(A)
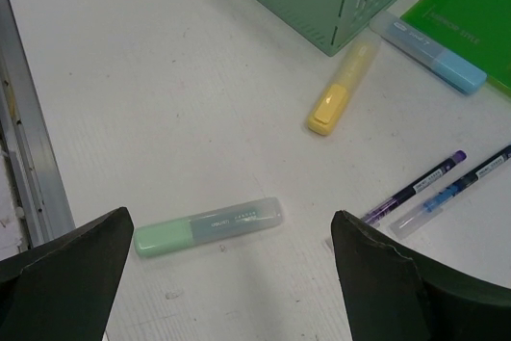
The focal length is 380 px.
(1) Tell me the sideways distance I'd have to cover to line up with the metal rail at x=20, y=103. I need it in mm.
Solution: 216 mm to the left.
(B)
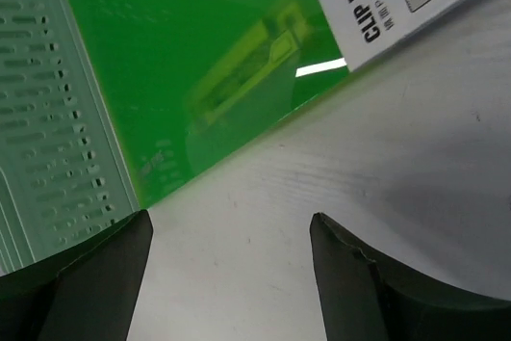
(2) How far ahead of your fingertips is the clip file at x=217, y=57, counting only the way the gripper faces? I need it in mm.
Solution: 91 mm.
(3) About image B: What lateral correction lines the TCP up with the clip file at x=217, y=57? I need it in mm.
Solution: 9 mm to the left.
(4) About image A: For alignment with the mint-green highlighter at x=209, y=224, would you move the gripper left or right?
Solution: Left.
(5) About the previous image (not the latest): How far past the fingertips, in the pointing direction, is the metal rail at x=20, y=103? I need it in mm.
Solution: 204 mm.
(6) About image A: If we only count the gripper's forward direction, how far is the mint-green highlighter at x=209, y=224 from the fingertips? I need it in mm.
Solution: 79 mm.
